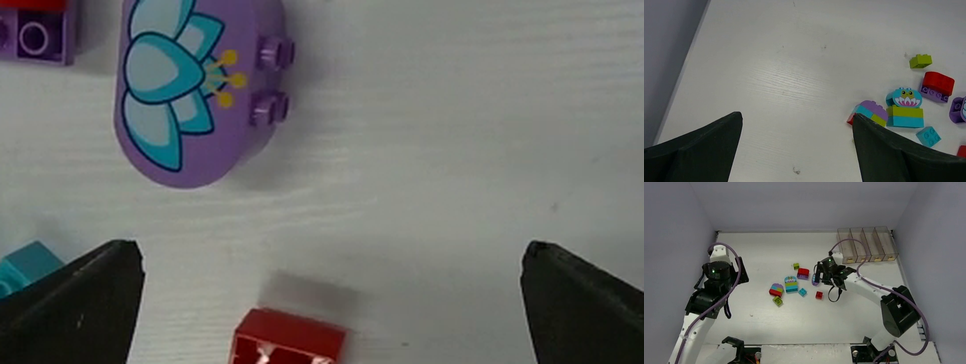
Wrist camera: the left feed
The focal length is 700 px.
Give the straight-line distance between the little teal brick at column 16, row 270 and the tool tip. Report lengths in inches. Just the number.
4.7
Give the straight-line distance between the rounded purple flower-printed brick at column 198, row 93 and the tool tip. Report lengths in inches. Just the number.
2.5
